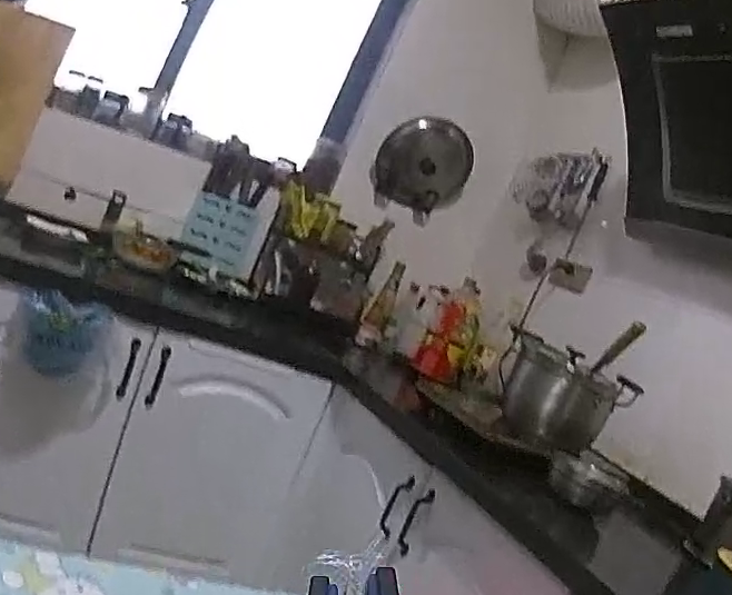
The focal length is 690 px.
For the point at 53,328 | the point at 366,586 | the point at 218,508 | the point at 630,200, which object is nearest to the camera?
the point at 366,586

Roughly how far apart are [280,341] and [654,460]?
837 millimetres

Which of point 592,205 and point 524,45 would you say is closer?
point 592,205

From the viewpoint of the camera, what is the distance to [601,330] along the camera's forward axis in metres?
1.636

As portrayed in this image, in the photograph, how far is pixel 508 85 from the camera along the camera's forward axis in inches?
83.77

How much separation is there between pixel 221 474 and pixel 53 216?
0.841 meters

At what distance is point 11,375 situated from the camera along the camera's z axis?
1.210m

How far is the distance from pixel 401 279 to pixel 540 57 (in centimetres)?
90.8

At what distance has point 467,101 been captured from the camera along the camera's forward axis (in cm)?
208.9

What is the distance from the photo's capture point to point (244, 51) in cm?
192.5

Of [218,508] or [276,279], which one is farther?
[276,279]

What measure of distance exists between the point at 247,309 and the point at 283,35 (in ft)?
2.938

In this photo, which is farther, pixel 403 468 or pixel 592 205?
pixel 592 205

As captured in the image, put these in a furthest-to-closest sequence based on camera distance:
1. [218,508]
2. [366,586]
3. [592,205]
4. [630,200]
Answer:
[592,205]
[630,200]
[218,508]
[366,586]

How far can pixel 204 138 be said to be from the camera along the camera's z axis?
1864 mm

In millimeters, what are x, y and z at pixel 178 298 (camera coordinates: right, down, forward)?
(-396, -5, 1427)

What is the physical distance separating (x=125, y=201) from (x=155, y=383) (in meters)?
0.641

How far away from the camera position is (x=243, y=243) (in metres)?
1.875

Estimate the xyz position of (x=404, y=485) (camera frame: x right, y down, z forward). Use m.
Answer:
(0.066, 0.314, 1.123)

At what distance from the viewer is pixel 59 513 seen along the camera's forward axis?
130.7 cm

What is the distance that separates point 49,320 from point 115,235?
0.531 m

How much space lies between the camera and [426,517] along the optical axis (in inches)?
42.18

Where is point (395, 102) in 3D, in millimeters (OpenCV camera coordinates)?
(90, -593, 2022)
